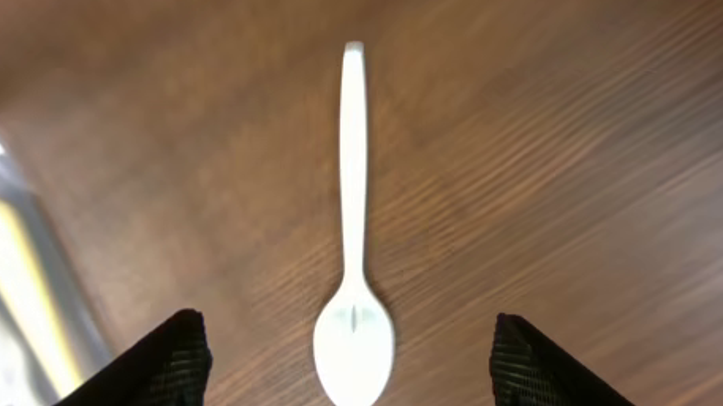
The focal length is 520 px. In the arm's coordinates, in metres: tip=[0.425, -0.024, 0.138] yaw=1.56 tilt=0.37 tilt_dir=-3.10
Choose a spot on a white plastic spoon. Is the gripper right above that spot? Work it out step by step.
White plastic spoon: at (355, 330)
Where the gripper would land: (354, 208)
Error right in the picture ≈ 0.001 m
Error up in the picture ≈ -0.057 m
Picture right, in the arm's axes = (cos(yaw), sin(yaw)) = (cos(1.56), sin(1.56)) = (0.011, 1.000)
Picture up, in the arm's axes = (-sin(yaw), cos(yaw)) = (-1.000, 0.011)
Move = error right × picture right + error up × picture up = 0.001 × (0.011, 1.000) + (-0.057) × (-1.000, 0.011) = (0.057, 0.000) m
Goal = tip + move = (0.425, -0.024) + (0.057, 0.000) = (0.482, -0.024) m
Length of the move = √(0.057² + 0.000²) = 0.057 m
Lined up (within 0.02 m)? 0.057 ≥ 0.02, so no
